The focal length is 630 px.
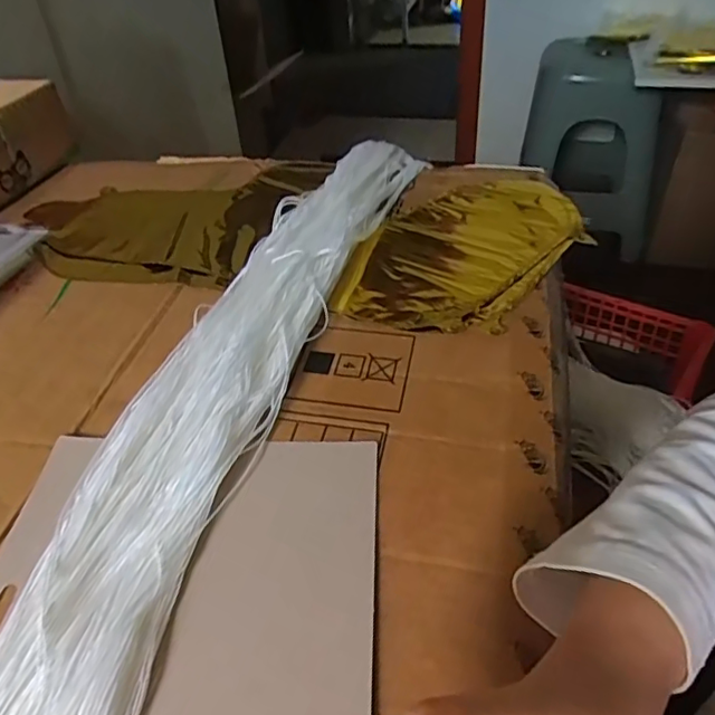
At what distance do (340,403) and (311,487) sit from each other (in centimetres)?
5.9

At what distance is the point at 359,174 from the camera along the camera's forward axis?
0.495m

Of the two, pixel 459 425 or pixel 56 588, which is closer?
pixel 56 588

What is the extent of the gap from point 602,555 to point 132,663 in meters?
0.170

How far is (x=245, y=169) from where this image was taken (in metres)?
0.578

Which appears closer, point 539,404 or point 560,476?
point 560,476

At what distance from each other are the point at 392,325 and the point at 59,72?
2.190ft

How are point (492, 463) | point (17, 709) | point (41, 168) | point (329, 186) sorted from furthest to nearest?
1. point (41, 168)
2. point (329, 186)
3. point (492, 463)
4. point (17, 709)

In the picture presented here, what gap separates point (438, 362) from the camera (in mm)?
364

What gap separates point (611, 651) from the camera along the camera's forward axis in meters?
0.171

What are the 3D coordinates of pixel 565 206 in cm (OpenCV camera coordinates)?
(16.5, -12.0, 49.5)

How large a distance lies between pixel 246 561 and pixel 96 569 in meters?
0.059

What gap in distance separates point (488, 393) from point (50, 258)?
1.136ft

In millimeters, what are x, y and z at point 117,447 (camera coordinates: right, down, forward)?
(-112, 42, 292)

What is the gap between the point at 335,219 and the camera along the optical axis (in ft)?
1.455

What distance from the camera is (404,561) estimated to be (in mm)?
269

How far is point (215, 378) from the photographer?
12.79 inches

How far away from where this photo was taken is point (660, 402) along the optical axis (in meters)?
0.660

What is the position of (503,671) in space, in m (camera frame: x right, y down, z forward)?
(0.054, 0.116, 0.232)

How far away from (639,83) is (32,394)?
1.720m

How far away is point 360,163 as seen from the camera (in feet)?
1.651

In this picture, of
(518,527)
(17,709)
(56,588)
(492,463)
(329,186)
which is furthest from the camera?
(329,186)

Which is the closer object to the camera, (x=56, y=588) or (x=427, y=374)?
(x=56, y=588)
